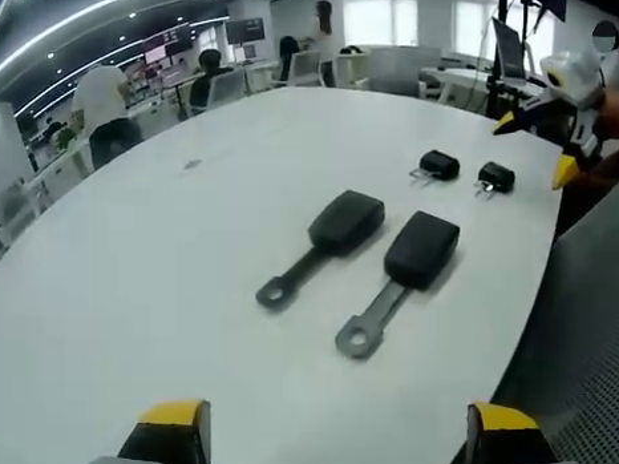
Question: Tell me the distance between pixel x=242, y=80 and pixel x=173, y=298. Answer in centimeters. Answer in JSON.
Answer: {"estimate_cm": 219.8}

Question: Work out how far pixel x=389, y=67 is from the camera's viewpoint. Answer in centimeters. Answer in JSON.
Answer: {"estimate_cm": 246.6}

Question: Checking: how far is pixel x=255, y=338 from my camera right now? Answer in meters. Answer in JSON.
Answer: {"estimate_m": 0.204}

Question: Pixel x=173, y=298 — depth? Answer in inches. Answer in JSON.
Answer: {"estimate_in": 9.6}

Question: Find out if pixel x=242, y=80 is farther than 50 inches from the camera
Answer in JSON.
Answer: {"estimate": true}

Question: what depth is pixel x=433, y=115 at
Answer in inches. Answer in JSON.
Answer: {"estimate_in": 24.5}

